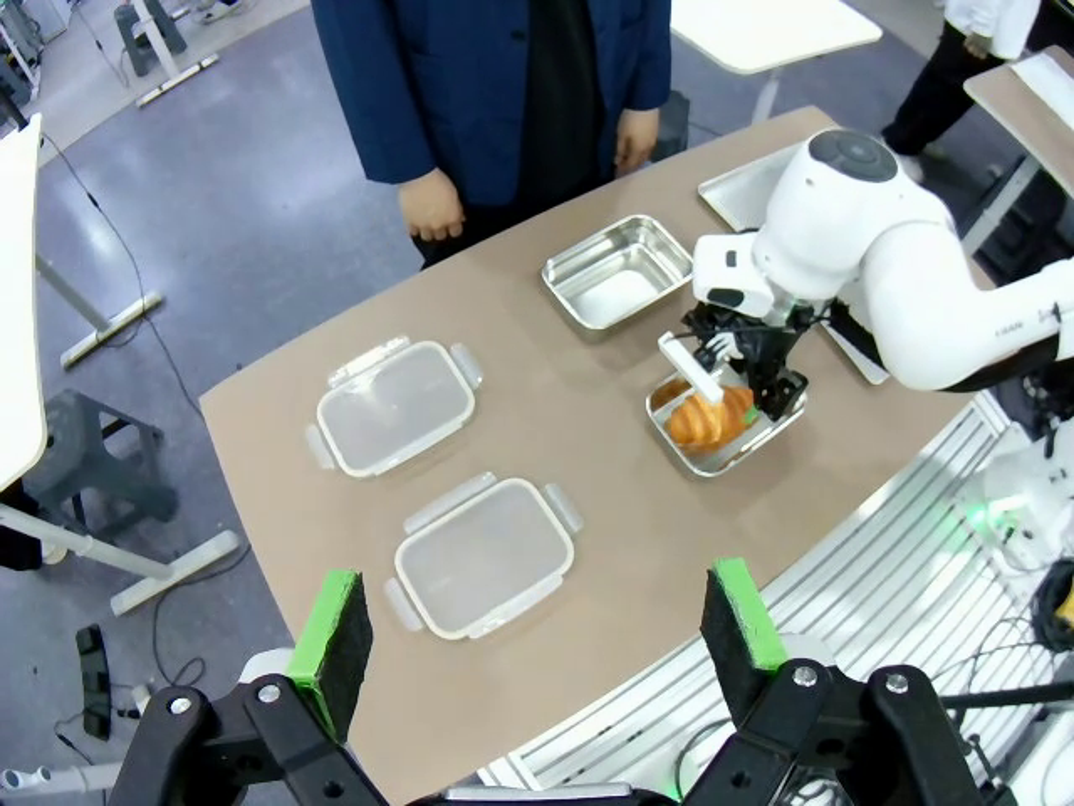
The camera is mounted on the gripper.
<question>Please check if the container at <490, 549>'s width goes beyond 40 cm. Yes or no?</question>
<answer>No.</answer>
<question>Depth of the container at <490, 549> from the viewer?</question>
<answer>68.5 cm.</answer>
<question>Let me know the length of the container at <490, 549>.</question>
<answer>23.8 cm.</answer>
